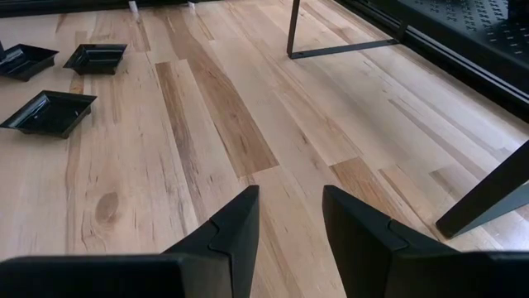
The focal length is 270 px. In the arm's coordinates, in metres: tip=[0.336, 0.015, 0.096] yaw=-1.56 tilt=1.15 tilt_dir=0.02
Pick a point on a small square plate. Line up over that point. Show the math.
Small square plate: pixel (26, 59)
Where the gripper would land: (287, 288)
Error right in the image ≈ -0.335 m
Error up in the image ≈ 0.267 m
Image right, in the arm's axes = (cos(yaw), sin(yaw)) = (cos(-1.56), sin(-1.56)) = (0.011, -1.000)
Image up, in the arm's axes = (-sin(yaw), cos(yaw)) = (1.000, 0.011)
Move = error right × image right + error up × image up = -0.335 × (0.011, -1.000) + 0.267 × (1.000, 0.011) = (0.263, 0.338) m
New position = tip + move = (0.336, 0.015) + (0.263, 0.338) = (0.599, 0.353) m
Length of the move = √(0.263² + 0.338²) = 0.428 m
Lined up before moving (within 0.02 m)? 0.428 ≥ 0.02, so no
